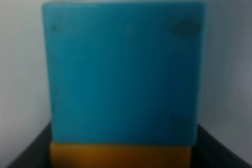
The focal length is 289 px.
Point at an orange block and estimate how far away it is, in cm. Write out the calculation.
Pixel: (120, 156)
Endpoints: (49, 154), (190, 154)
Apparent size = 190 - 49 = 141 px
Actual size ≈ 4.3 cm
Depth = focal length · actual size / apparent size = 289 · 4.3 / 141 = 8.8 cm
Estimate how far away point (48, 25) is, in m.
0.079
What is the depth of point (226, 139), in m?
0.134
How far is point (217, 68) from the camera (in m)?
0.124
